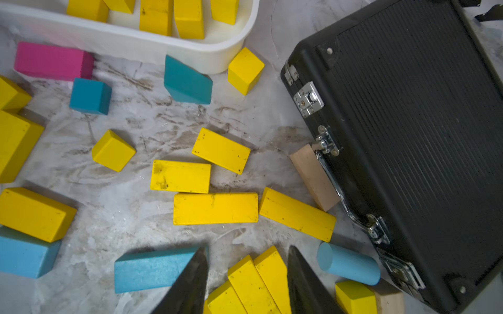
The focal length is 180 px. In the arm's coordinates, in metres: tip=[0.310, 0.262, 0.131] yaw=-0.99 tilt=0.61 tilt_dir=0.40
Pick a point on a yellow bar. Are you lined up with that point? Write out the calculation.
Yellow bar: at (220, 207)
Going straight down, the gripper lands at: (237, 218)
Offset right in the image ~ -0.019 m
Offset up in the image ~ 0.011 m
Image right, in the arm's axes = (cos(yaw), sin(yaw)) = (cos(-0.99), sin(-0.99)) = (0.549, -0.836)
Image up, in the arm's axes = (-sin(yaw), cos(yaw)) = (0.836, 0.549)
Move = offset right * image right + offset up * image up = -0.019 * (0.549, -0.836) + 0.011 * (0.836, 0.549) = (-0.001, 0.022) m
New position = tip + move = (0.310, 0.262) + (-0.001, 0.022) = (0.309, 0.284) m
Length of the move = sqrt((-0.001)**2 + 0.022**2) = 0.022 m
Lined up (within 0.02 m)? 0.022 >= 0.02, so no
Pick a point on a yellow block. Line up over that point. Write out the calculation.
Yellow block: at (282, 208)
Going straight down, the gripper lands at: (237, 218)
Offset right in the image ~ 0.050 m
Offset up in the image ~ 0.009 m
Image right, in the arm's axes = (cos(yaw), sin(yaw)) = (cos(-0.99), sin(-0.99)) = (0.549, -0.836)
Image up, in the arm's axes = (-sin(yaw), cos(yaw)) = (0.836, 0.549)
Move = offset right * image right + offset up * image up = 0.050 * (0.549, -0.836) + 0.009 * (0.836, 0.549) = (0.035, -0.037) m
New position = tip + move = (0.310, 0.262) + (0.035, -0.037) = (0.345, 0.225) m
Length of the move = sqrt(0.035**2 + (-0.037)**2) = 0.051 m
Lined up to begin with (within 0.02 m)? 0.051 >= 0.02, so no
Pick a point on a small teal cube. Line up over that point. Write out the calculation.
Small teal cube: at (91, 93)
Going straight down, the gripper lands at: (237, 218)
Offset right in the image ~ -0.154 m
Offset up in the image ~ 0.121 m
Image right, in the arm's axes = (cos(yaw), sin(yaw)) = (cos(-0.99), sin(-0.99)) = (0.549, -0.836)
Image up, in the arm's axes = (-sin(yaw), cos(yaw)) = (0.836, 0.549)
Move = offset right * image right + offset up * image up = -0.154 * (0.549, -0.836) + 0.121 * (0.836, 0.549) = (0.017, 0.195) m
New position = tip + move = (0.310, 0.262) + (0.017, 0.195) = (0.327, 0.457) m
Length of the move = sqrt(0.017**2 + 0.195**2) = 0.196 m
Lined up to begin with (within 0.02 m)? 0.196 >= 0.02, so no
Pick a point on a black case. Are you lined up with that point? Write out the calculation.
Black case: at (392, 82)
Going straight down, the gripper lands at: (237, 218)
Offset right in the image ~ 0.152 m
Offset up in the image ~ 0.132 m
Image right, in the arm's axes = (cos(yaw), sin(yaw)) = (cos(-0.99), sin(-0.99)) = (0.549, -0.836)
Image up, in the arm's axes = (-sin(yaw), cos(yaw)) = (0.836, 0.549)
Move = offset right * image right + offset up * image up = 0.152 * (0.549, -0.836) + 0.132 * (0.836, 0.549) = (0.194, -0.055) m
New position = tip + move = (0.310, 0.262) + (0.194, -0.055) = (0.504, 0.207) m
Length of the move = sqrt(0.194**2 + (-0.055)**2) = 0.202 m
Lined up (within 0.02 m)? 0.202 >= 0.02, so no
